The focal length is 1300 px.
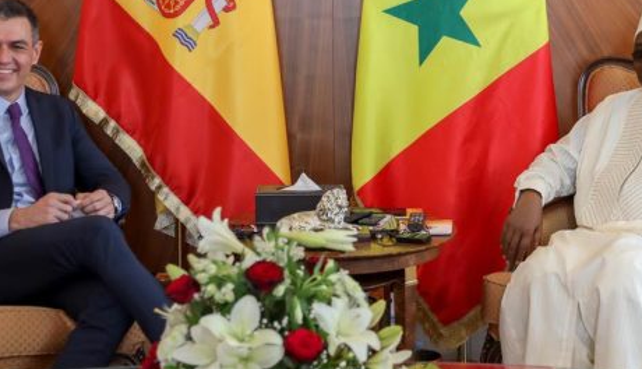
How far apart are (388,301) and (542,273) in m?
0.62

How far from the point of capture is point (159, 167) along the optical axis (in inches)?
170

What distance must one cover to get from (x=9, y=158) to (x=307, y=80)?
45.8 inches

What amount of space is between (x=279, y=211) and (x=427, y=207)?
83 centimetres

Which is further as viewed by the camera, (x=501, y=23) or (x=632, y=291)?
(x=501, y=23)

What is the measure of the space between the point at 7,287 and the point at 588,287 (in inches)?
63.3

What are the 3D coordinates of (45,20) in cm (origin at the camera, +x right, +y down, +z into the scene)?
(-95, -57, 446)

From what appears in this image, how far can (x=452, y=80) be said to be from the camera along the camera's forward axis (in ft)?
14.3

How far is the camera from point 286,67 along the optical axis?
14.8 ft

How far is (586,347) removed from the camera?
12.2 feet

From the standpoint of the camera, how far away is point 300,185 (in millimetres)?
3822

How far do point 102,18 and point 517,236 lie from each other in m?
1.54

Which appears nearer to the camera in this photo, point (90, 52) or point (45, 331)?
point (45, 331)

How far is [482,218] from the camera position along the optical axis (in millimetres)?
4391

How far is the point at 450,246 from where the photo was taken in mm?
4402

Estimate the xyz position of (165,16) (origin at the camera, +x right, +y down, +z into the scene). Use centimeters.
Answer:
(-52, -56, 430)

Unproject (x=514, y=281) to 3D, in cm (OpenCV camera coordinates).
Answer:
(56, 28, 377)

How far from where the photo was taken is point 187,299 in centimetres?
198

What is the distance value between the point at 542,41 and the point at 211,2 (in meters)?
1.11

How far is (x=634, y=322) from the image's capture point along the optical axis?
140 inches
